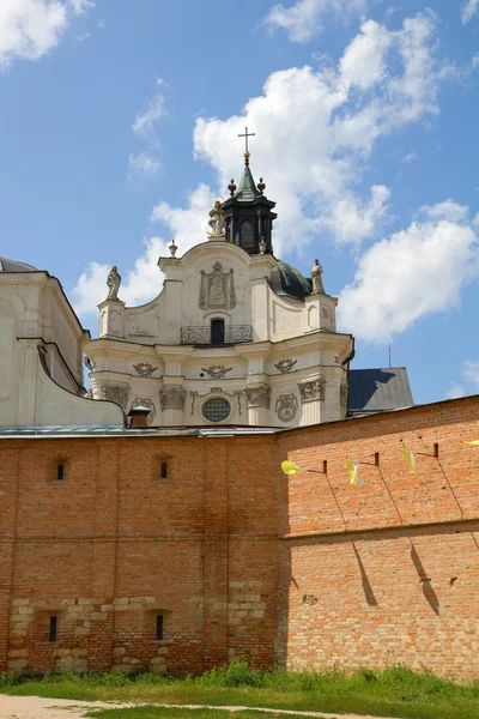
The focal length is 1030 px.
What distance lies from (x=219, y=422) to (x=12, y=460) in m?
21.7

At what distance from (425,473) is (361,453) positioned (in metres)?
1.70

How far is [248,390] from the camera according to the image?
4634 cm

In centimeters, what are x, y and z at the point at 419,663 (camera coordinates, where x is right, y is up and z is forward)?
(356, -600, 2042)

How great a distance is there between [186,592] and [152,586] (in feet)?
2.59

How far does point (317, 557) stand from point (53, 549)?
622 centimetres

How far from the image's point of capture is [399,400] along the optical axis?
5525 centimetres

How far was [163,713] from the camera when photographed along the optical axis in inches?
709

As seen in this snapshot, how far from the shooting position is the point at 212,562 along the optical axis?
2370 centimetres

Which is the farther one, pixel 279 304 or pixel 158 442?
pixel 279 304

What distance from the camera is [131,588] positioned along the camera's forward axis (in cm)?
2370

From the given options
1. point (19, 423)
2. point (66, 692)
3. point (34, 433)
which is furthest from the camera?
point (19, 423)

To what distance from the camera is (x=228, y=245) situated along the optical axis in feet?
161

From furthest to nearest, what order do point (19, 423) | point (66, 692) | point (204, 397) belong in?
point (204, 397)
point (19, 423)
point (66, 692)

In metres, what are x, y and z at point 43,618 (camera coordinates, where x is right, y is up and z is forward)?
(-4.49, -5.95, 23.72)

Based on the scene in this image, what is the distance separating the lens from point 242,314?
1903 inches

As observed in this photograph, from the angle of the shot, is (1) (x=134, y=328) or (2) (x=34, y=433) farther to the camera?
(1) (x=134, y=328)

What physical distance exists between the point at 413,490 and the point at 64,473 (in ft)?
27.9

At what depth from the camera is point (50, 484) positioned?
24.6m

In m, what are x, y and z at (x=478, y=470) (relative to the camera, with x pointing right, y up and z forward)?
(4.75, -2.20, 20.53)

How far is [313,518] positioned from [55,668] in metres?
6.69

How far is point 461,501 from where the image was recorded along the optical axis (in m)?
20.6

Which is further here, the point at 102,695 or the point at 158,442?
the point at 158,442
